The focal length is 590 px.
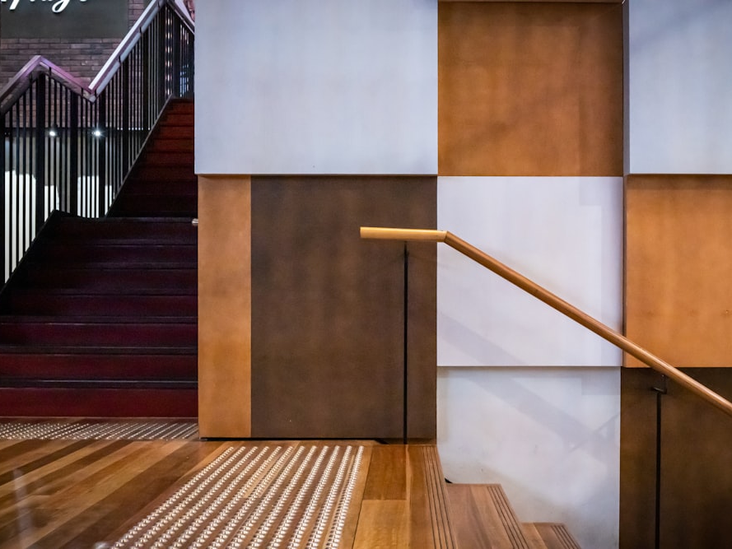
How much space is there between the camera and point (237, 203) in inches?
95.2

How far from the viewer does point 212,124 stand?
7.77ft

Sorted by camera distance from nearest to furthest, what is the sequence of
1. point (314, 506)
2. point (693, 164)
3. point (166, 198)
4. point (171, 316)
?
1. point (314, 506)
2. point (693, 164)
3. point (171, 316)
4. point (166, 198)

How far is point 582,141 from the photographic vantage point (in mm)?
2448

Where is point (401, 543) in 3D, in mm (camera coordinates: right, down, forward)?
(87, 661, 1458)

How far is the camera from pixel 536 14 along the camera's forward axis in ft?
8.04

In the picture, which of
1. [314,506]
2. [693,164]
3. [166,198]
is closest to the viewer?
[314,506]

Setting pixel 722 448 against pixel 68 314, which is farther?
pixel 68 314

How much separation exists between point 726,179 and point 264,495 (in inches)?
84.6

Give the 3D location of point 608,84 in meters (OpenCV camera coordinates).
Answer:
(1.00, -0.78, 2.44)

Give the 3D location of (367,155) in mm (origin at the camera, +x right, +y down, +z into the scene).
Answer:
(6, -472, 2365)

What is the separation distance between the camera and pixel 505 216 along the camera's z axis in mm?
2431

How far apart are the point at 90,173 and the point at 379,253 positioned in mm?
2980

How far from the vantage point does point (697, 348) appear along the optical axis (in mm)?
2417

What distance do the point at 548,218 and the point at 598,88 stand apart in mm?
573

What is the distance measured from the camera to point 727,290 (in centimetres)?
242

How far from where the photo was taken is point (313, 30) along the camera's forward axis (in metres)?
2.36

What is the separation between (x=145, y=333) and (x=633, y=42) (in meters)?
2.75

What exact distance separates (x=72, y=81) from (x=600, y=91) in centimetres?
382

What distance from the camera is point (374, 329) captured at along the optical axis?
7.94ft

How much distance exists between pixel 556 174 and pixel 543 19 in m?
0.64

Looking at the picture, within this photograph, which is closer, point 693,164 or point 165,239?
point 693,164

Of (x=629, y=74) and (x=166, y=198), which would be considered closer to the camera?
(x=629, y=74)
